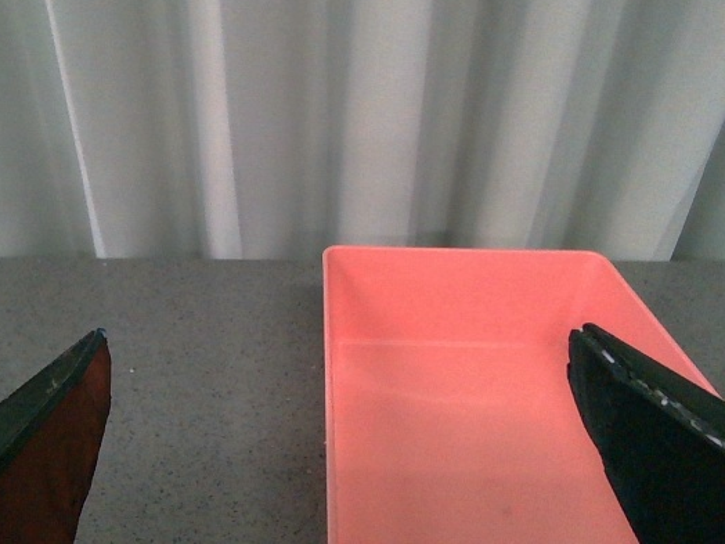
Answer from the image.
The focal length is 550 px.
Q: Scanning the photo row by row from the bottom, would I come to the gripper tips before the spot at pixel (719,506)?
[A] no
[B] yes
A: A
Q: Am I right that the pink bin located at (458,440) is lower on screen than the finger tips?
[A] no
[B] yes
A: B
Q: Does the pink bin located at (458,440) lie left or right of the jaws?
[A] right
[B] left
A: A
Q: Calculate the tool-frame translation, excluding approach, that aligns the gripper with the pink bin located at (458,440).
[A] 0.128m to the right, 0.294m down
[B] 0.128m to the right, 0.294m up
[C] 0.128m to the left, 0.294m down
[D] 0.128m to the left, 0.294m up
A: A
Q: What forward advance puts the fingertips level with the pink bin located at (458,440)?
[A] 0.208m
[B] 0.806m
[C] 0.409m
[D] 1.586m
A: A
